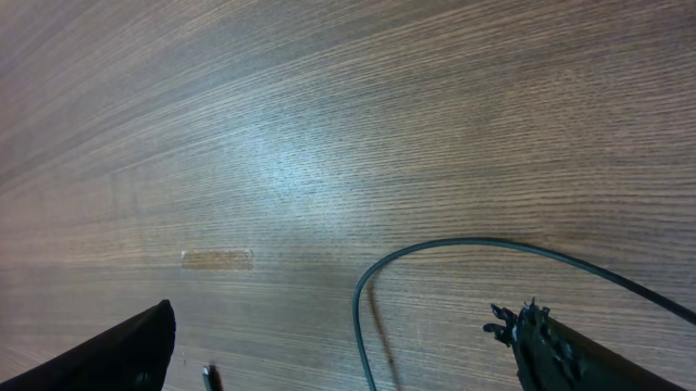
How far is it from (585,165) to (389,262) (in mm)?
124

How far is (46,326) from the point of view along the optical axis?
46.5 centimetres

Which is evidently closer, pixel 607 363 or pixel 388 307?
pixel 607 363

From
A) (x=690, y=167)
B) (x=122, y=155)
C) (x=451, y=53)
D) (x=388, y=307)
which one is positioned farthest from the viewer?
(x=122, y=155)

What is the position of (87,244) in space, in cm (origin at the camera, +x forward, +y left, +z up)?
(40.8, 30.0, -5.9)

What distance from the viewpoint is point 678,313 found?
16.8 centimetres

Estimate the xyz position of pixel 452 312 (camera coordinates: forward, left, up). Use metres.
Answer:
(0.217, -0.067, -0.072)

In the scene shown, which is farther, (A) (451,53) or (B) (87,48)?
(B) (87,48)

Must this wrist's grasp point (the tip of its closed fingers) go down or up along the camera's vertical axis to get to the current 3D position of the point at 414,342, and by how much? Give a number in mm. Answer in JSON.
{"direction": "down", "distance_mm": 62}

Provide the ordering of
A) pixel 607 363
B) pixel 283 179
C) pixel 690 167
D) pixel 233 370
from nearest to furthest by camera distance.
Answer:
pixel 607 363
pixel 690 167
pixel 283 179
pixel 233 370

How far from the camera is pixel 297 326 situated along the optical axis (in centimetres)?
27.2

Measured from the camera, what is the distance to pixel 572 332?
2.99 inches

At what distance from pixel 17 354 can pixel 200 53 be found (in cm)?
53.6

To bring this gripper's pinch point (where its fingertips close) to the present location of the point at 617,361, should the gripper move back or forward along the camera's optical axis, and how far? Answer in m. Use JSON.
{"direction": "back", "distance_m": 0.030}

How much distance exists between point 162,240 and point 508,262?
12.06 inches

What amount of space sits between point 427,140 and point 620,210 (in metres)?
0.106

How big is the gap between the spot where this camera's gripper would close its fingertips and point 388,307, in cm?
15.0

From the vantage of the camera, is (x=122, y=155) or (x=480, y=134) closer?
(x=480, y=134)

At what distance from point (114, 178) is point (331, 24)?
0.289 metres

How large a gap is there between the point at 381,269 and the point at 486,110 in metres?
0.120

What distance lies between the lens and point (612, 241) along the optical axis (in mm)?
178

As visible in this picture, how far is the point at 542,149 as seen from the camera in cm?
19.1

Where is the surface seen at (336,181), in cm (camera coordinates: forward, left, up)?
(25.1, 0.6, 0.9)

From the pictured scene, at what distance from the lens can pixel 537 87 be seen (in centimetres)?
19.0

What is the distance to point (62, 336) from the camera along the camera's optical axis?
0.446 metres

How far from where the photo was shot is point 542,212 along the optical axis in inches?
7.56

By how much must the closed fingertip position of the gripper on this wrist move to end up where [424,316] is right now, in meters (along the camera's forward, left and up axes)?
(0.131, -0.051, -0.043)
